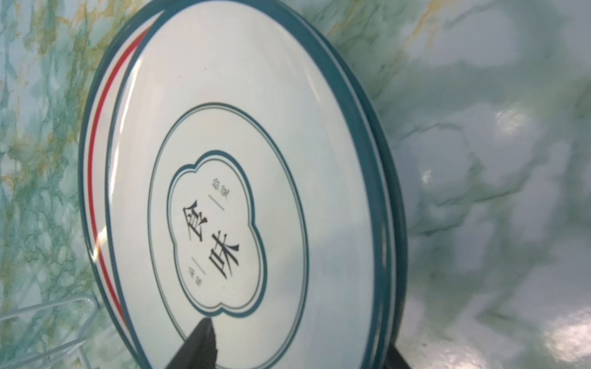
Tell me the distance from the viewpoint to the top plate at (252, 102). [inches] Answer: From where the picture was taken, the top plate at (252, 102) is about 4.3 inches away.
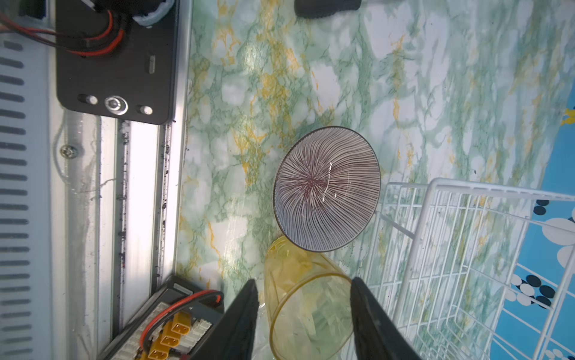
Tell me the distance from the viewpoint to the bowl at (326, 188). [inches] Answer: From where the picture was taken, the bowl at (326, 188) is about 9.3 inches away.
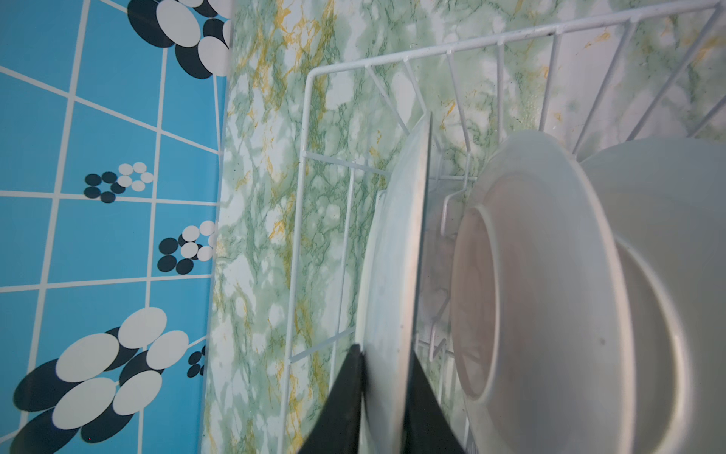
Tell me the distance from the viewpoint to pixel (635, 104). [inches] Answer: From where the picture was taken, pixel (635, 104) is about 7.5 inches away.
